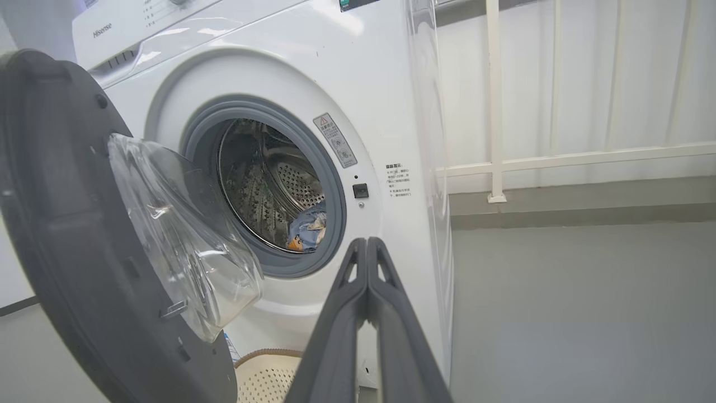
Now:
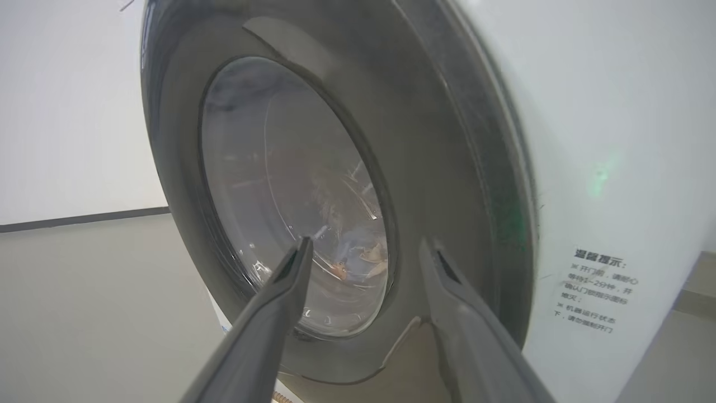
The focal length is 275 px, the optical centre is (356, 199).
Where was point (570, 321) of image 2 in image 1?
[396, 196]
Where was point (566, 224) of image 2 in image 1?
[379, 156]
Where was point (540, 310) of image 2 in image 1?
[385, 196]
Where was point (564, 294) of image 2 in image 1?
[389, 186]
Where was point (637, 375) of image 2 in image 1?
[427, 210]
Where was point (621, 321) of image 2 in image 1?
[411, 188]
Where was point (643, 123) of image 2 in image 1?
[386, 114]
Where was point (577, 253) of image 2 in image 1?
[386, 166]
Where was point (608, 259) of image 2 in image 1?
[396, 165]
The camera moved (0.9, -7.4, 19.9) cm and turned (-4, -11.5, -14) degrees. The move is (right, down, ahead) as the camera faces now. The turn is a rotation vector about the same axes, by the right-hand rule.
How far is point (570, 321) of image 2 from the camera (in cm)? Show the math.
Same point in image 1: (396, 196)
Lens distortion: small
With the camera's turn undone = (396, 196) rotated by (4, 11.5, 14) degrees = (456, 194)
Shift in y = 194 − 321 = -127 px
Pixels from centre = 194 − 199 = -5 px
Depth = (focal length × move down − pixels from centre × move ahead) / shift = (275 × (-7.4) − (-5) × 19.9) / (-127) = (-2035 − (-99.5)) / (-127) = -1935.5 / (-127) = 15.2 cm
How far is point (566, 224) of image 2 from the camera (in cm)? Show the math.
Same point in image 1: (379, 156)
Lens distortion: small
With the camera's turn undone = (379, 156) rotated by (4, 11.5, 14) degrees = (449, 148)
Shift in x = 449 − 566 = -117 px
Pixels from centre = 449 − 356 = 93 px
Depth = (focal length × move right − pixels from centre × move ahead) / shift = (275 × 0.9 − 93 × 19.9) / (-117) = (247.5 − 1850.7) / (-117) = -1603.2 / (-117) = 13.7 cm
